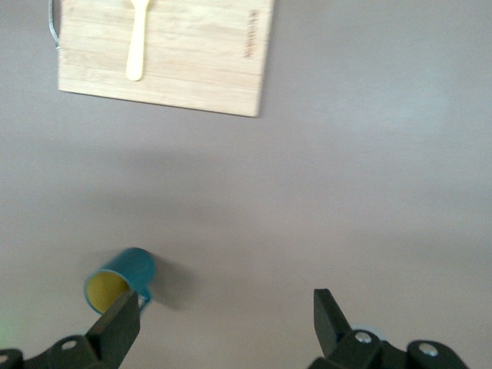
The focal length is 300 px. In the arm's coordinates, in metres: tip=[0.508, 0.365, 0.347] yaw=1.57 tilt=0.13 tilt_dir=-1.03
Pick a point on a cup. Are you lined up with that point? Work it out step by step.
Cup: at (131, 272)
Spot straight below the gripper: (261, 183)
Offset right in the picture ≈ -0.204 m
Offset up in the picture ≈ -0.129 m
Picture right, in the arm's axes = (cos(yaw), sin(yaw)) = (cos(1.57), sin(1.57)) = (0.001, 1.000)
Picture up, in the arm's axes = (-sin(yaw), cos(yaw)) = (-1.000, 0.001)
Move = offset right × picture right + offset up × picture up = -0.204 × (0.001, 1.000) + (-0.129) × (-1.000, 0.001) = (0.129, -0.204) m
Goal = tip + move = (0.508, 0.365) + (0.129, -0.204) = (0.637, 0.161) m
Distance to move = √(0.129² + (-0.204)²) = 0.241 m
Lined up (within 0.02 m)? 0.241 ≥ 0.02, so no
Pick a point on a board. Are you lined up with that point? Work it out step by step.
Board: at (207, 45)
Spot straight below the gripper: (261, 183)
Offset right in the picture ≈ -0.080 m
Offset up in the picture ≈ 0.218 m
Picture right, in the arm's axes = (cos(yaw), sin(yaw)) = (cos(1.57), sin(1.57)) = (0.001, 1.000)
Picture up, in the arm's axes = (-sin(yaw), cos(yaw)) = (-1.000, 0.001)
Move = offset right × picture right + offset up × picture up = -0.080 × (0.001, 1.000) + 0.218 × (-1.000, 0.001) = (-0.218, -0.080) m
Goal = tip + move = (0.508, 0.365) + (-0.218, -0.080) = (0.290, 0.285) m
Distance to move = √((-0.218)² + (-0.080)²) = 0.232 m
Lined up (within 0.02 m)? 0.232 ≥ 0.02, so no
